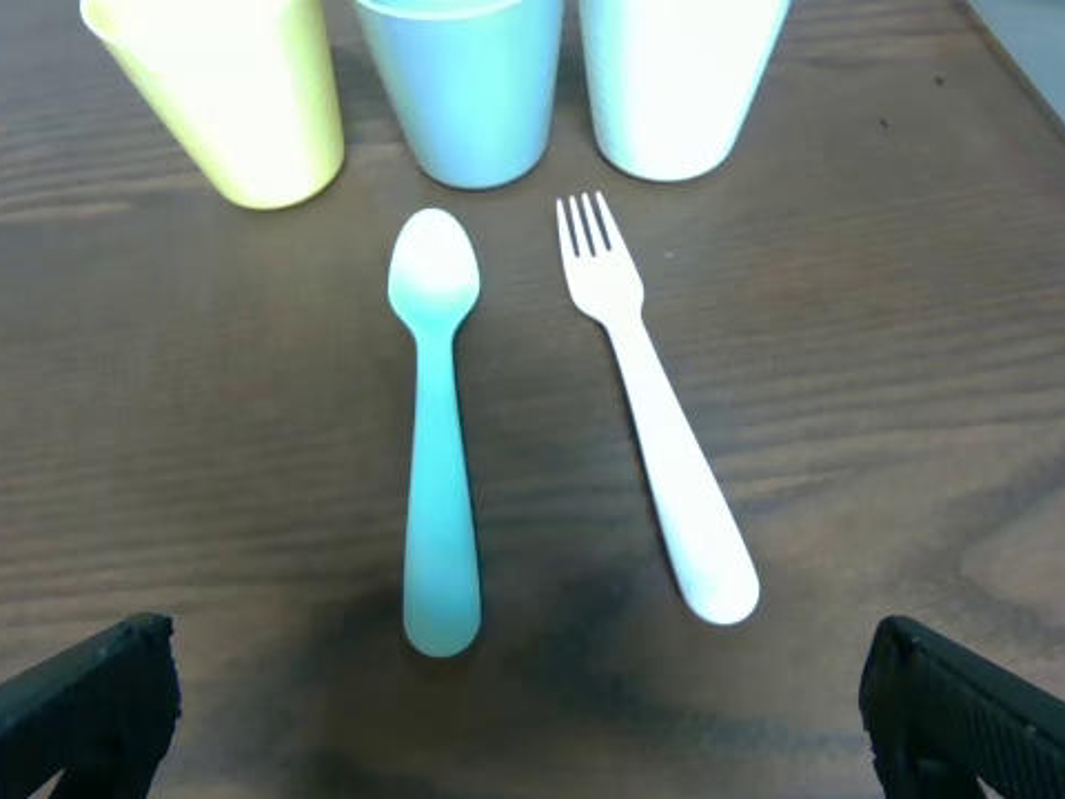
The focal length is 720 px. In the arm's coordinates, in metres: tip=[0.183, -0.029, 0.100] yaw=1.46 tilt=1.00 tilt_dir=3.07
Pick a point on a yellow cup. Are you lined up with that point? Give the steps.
Yellow cup: pixel (225, 58)
Where the gripper would land if lowered straight down: (532, 744)
Error right in the picture ≈ -0.092 m
Error up in the picture ≈ 0.189 m
Picture right, in the arm's axes = (cos(yaw), sin(yaw)) = (cos(1.46), sin(1.46)) = (0.111, 0.994)
Picture up, in the arm's axes = (-sin(yaw), cos(yaw)) = (-0.994, 0.111)
Move = error right * picture right + error up * picture up = -0.092 * (0.111, 0.994) + 0.189 * (-0.994, 0.111) = (-0.198, -0.070) m
Target = tip + move = (0.183, -0.029) + (-0.198, -0.070) = (-0.015, -0.099) m
Distance to move = sqrt((-0.198)^2 + (-0.070)^2) = 0.210 m
Lined up (within 0.02 m)? 0.210 >= 0.02, so no
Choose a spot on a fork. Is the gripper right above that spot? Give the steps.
Fork: pixel (713, 567)
Where the gripper would land if lowered straight down: (532, 744)
Error right in the picture ≈ 0.052 m
Error up in the picture ≈ 0.044 m
Picture right, in the arm's axes = (cos(yaw), sin(yaw)) = (cos(1.46), sin(1.46)) = (0.111, 0.994)
Picture up, in the arm's axes = (-sin(yaw), cos(yaw)) = (-0.994, 0.111)
Move = error right * picture right + error up * picture up = 0.052 * (0.111, 0.994) + 0.044 * (-0.994, 0.111) = (-0.038, 0.057) m
Target = tip + move = (0.183, -0.029) + (-0.038, 0.057) = (0.145, 0.028) m
Distance to move = sqrt((-0.038)^2 + 0.057^2) = 0.069 m
Lined up (within 0.02 m)? 0.069 >= 0.02, so no
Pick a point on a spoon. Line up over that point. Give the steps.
Spoon: pixel (431, 258)
Where the gripper would land if lowered straight down: (532, 744)
Error right in the picture ≈ -0.035 m
Error up in the picture ≈ 0.161 m
Picture right, in the arm's axes = (cos(yaw), sin(yaw)) = (cos(1.46), sin(1.46)) = (0.111, 0.994)
Picture up, in the arm's axes = (-sin(yaw), cos(yaw)) = (-0.994, 0.111)
Move = error right * picture right + error up * picture up = -0.035 * (0.111, 0.994) + 0.161 * (-0.994, 0.111) = (-0.164, -0.017) m
Target = tip + move = (0.183, -0.029) + (-0.164, -0.017) = (0.019, -0.046) m
Distance to move = sqrt((-0.164)^2 + (-0.017)^2) = 0.165 m
Already lined up (within 0.02 m)? 0.165 >= 0.02, so no
